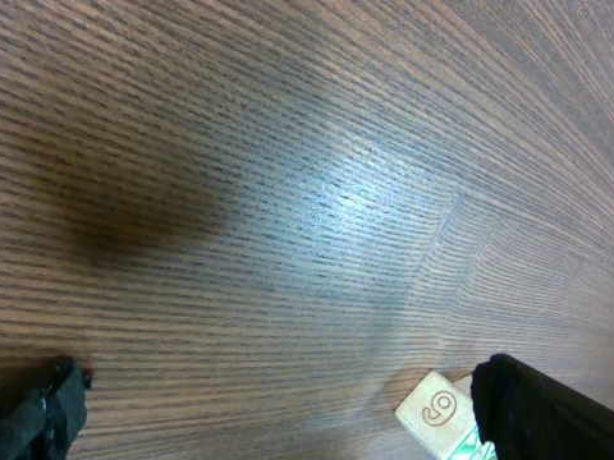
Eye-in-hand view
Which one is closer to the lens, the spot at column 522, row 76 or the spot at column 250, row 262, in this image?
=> spot at column 250, row 262
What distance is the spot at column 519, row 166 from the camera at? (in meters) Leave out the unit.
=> 0.178
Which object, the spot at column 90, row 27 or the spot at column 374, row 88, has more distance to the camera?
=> spot at column 374, row 88
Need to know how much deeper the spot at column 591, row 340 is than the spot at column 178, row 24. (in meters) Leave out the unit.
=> 0.286
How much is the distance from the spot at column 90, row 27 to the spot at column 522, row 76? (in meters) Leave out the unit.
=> 0.143
